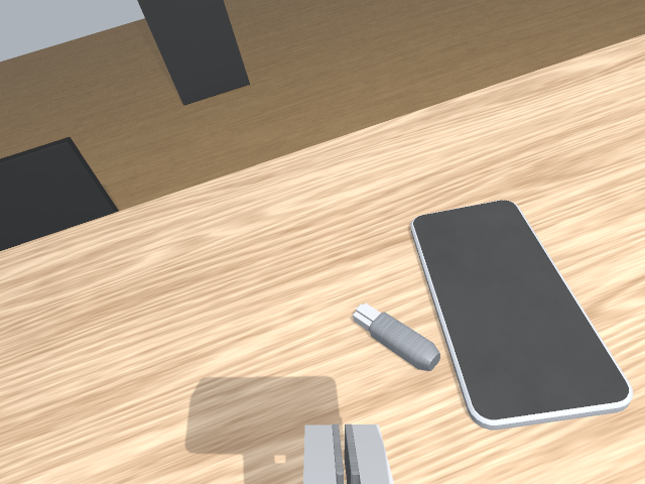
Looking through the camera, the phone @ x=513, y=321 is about 244 mm away.
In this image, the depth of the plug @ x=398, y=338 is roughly 244 mm.
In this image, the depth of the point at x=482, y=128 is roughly 403 mm.
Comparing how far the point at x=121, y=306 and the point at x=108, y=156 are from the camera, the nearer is the point at x=121, y=306.
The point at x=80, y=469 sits 241 mm from the camera.
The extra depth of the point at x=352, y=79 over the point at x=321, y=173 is 1764 mm.
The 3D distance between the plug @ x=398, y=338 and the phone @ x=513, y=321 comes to 64 mm.
